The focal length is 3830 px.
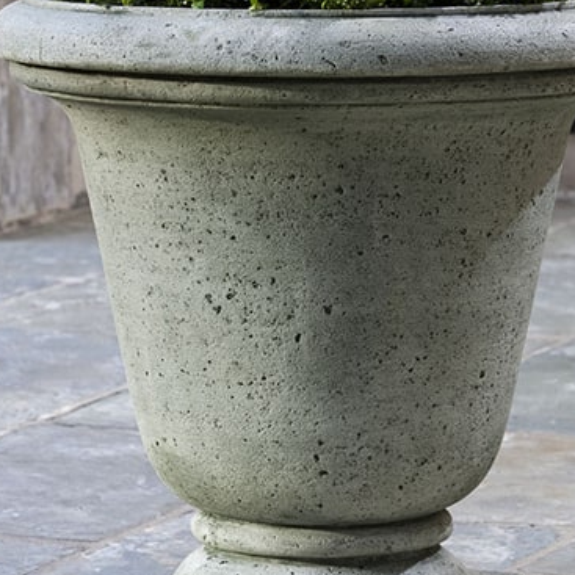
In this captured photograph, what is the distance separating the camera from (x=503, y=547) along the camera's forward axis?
7.71 meters

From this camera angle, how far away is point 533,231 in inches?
255

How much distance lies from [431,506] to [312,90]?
933 millimetres

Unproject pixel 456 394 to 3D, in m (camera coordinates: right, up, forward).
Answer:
(0.28, -0.18, 6.38)

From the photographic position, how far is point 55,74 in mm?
6217

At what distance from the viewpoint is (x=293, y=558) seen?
21.2 feet

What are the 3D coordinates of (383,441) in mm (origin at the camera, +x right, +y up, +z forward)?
(157, -252, 6299)

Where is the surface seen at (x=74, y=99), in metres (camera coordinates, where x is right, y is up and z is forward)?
(-0.35, 0.31, 6.28)

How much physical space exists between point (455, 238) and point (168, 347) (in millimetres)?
526

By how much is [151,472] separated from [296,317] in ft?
8.21

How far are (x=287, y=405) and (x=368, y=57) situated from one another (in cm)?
71

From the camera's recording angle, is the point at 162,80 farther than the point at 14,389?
No

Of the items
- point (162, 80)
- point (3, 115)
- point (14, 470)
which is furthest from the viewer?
point (3, 115)

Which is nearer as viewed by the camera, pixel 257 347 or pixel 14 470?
pixel 257 347

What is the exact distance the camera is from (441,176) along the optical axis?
615 cm

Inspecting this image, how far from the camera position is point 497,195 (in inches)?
247

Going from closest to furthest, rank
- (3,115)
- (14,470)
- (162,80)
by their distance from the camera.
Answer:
(162,80)
(14,470)
(3,115)

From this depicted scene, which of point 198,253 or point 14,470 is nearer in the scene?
point 198,253

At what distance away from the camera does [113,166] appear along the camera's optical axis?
20.9ft

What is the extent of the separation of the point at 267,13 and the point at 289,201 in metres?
0.35

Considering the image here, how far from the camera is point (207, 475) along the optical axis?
21.1 feet

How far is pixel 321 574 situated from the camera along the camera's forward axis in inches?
253

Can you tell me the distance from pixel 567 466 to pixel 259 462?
2.54 meters
